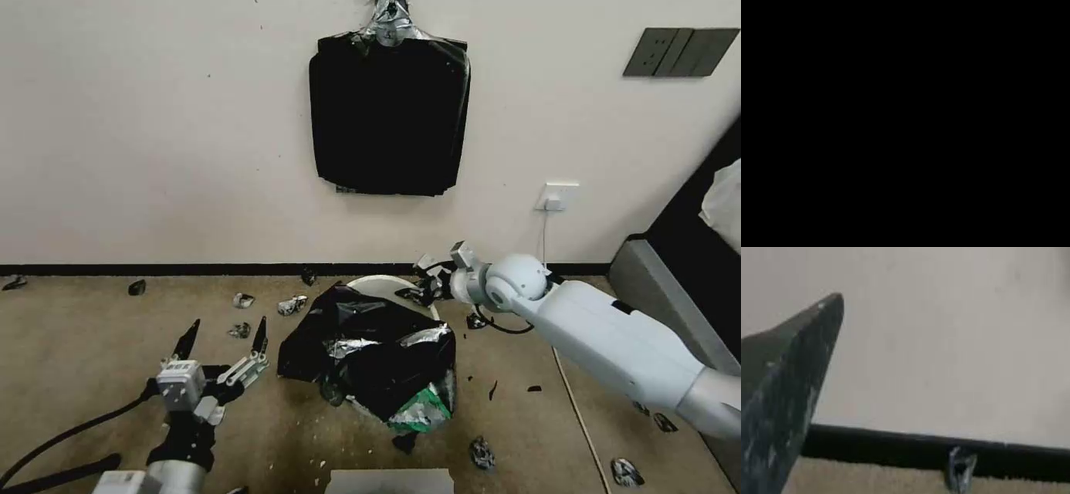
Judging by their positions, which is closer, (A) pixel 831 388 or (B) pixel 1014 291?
(B) pixel 1014 291

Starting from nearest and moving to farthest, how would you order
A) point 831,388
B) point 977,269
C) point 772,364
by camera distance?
point 772,364
point 977,269
point 831,388

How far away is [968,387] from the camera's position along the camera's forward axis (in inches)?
25.84

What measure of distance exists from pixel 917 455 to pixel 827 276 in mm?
279

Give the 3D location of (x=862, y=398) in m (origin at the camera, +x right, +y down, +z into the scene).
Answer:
(-0.068, 0.034, 0.693)

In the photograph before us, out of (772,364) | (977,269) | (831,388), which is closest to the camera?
(772,364)

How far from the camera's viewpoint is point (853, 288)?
608mm

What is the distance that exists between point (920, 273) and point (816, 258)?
152mm

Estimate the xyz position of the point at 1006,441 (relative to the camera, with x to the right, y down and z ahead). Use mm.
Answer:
(180, 95, 696)

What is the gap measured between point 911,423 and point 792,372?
61.0 centimetres

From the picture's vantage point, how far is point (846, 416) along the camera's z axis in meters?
0.715

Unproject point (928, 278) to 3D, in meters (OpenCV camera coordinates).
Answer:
(0.034, -0.102, 0.582)

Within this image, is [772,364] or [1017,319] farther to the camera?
[1017,319]

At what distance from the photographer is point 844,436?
2.382ft

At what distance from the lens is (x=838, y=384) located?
68.7cm

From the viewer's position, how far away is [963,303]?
1.943ft

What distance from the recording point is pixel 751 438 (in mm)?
83

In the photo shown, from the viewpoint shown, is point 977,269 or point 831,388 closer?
point 977,269

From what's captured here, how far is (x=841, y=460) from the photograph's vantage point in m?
0.739

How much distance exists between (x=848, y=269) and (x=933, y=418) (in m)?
0.238

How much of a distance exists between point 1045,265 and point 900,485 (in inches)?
14.48

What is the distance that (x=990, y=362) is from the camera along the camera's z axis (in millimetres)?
630

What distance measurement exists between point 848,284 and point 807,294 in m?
0.064
